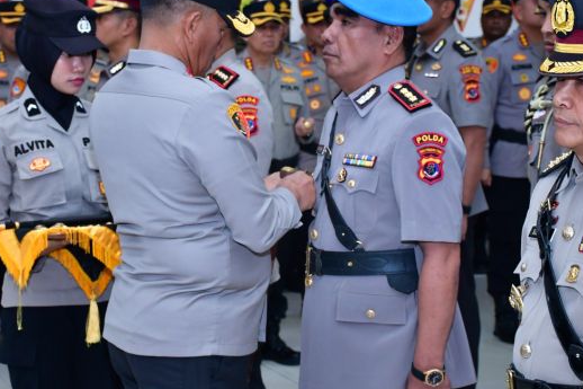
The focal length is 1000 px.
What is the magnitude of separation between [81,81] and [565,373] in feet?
5.66

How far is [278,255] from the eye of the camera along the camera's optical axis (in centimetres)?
594

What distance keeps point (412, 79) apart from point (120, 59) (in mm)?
1254

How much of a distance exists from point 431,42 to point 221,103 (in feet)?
7.65

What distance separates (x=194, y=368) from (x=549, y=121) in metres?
1.44

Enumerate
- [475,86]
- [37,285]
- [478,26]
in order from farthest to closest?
[478,26]
[475,86]
[37,285]

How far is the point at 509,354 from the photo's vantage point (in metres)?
5.30

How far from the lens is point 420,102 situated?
2.38 m

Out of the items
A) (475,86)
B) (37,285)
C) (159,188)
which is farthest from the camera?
(475,86)

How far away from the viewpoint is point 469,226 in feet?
16.4

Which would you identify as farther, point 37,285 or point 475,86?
point 475,86

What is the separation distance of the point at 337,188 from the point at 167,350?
1.94ft

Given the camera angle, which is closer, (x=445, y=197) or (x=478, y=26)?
(x=445, y=197)

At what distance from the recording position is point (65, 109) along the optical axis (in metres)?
2.97

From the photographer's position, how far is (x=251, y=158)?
216cm

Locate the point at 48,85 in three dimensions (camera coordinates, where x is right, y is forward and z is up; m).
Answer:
(-0.71, 2.93, 0.32)

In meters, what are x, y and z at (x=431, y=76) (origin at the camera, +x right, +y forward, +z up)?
(0.59, 4.25, 0.50)

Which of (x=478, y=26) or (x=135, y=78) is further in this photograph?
(x=478, y=26)

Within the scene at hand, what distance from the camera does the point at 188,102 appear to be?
6.89 feet

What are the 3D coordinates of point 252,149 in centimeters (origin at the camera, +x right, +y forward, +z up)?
(-9, 219, 10)

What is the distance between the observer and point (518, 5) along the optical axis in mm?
5861

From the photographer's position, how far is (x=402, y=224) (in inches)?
90.8

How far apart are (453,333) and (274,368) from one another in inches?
109
